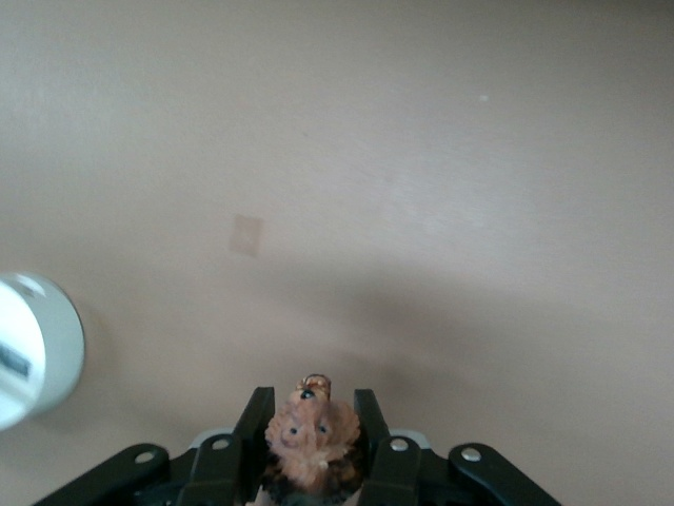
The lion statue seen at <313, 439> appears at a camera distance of 13 centimeters.
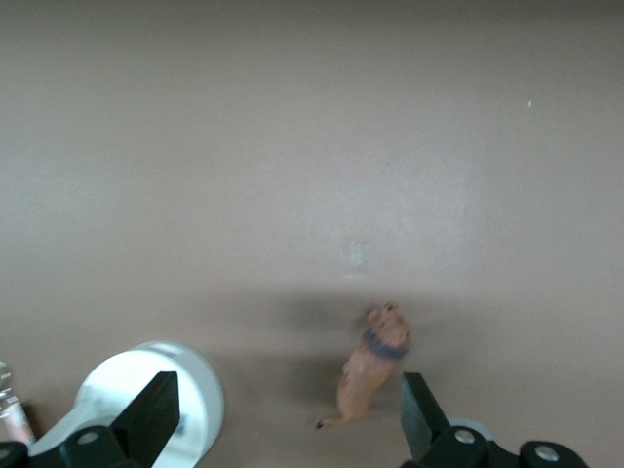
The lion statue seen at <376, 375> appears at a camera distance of 28 centimeters.
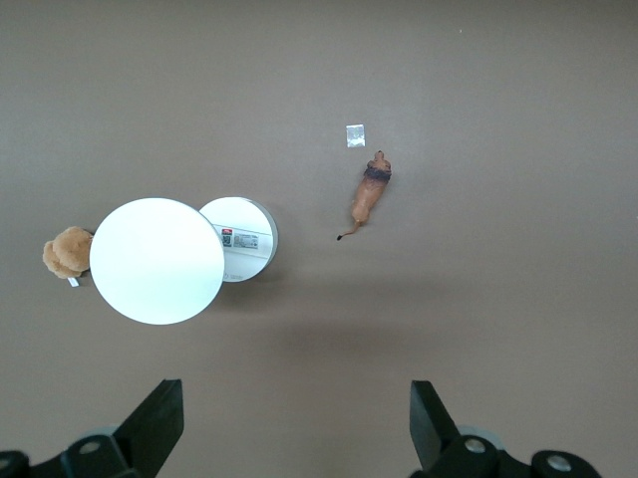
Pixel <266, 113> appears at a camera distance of 53 centimeters.
